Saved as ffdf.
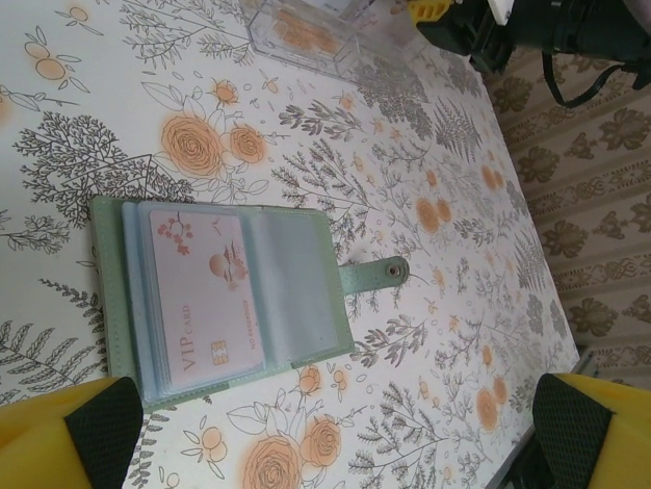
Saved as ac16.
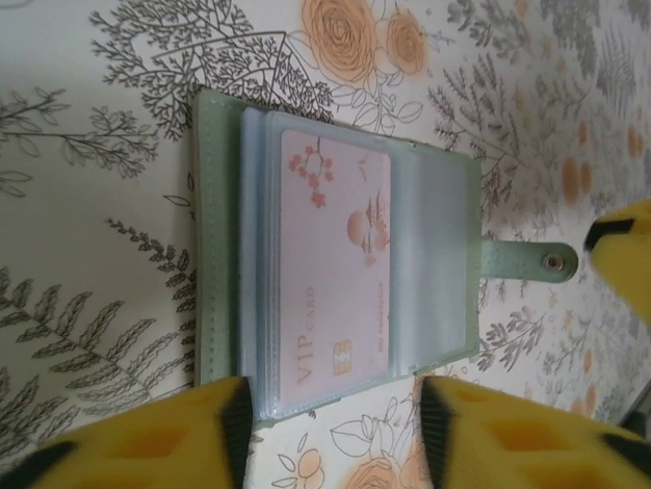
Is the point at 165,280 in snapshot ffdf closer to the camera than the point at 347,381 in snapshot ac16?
No
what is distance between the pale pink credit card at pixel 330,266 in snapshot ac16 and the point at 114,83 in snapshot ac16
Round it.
8 cm
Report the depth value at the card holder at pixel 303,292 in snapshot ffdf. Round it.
26 cm
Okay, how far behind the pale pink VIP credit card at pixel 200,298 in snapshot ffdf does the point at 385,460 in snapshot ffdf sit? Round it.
7 cm
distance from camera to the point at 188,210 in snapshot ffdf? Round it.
22 cm
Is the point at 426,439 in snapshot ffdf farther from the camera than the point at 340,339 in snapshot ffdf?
Yes
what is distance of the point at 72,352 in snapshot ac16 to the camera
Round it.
10 cm
